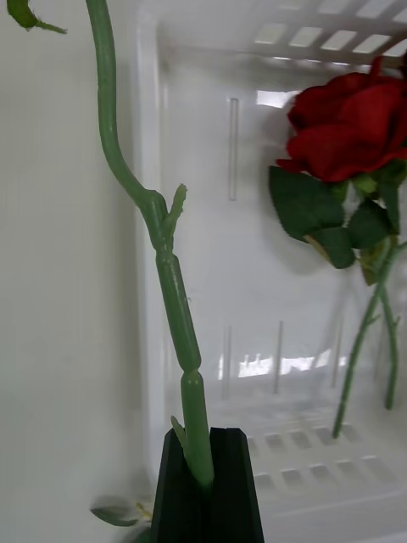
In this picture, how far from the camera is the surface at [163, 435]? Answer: Roughly 10.4 in.
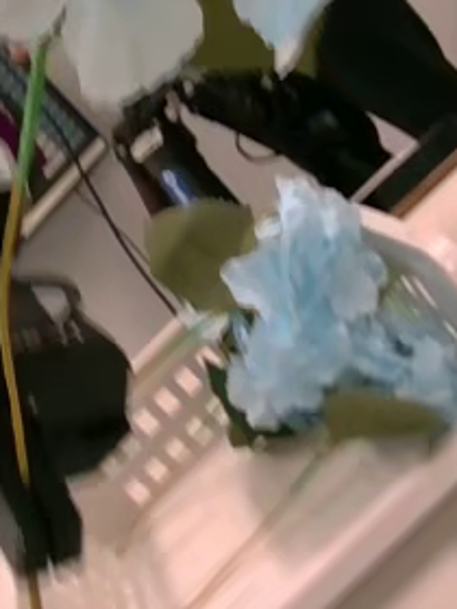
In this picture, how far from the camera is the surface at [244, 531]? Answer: Roughly 25.1 in.
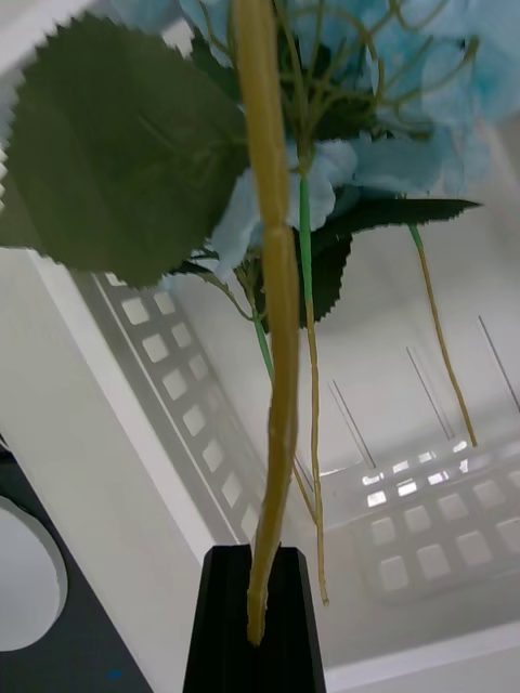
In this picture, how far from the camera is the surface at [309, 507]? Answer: Roughly 12.9 in.
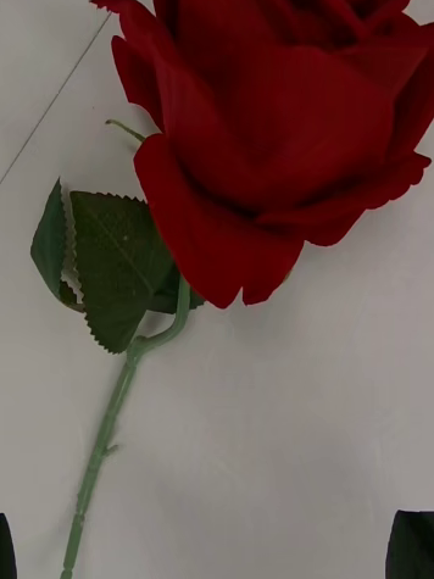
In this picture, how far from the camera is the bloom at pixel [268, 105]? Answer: Roughly 3.7 in.
